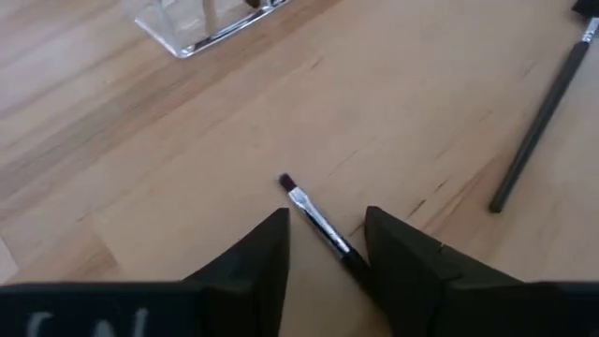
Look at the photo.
**Question:** Is the tool tip closer to the longer dark brush at pixel (541, 118) or the short dark-handled brush at pixel (321, 225)?
**Answer:** short dark-handled brush

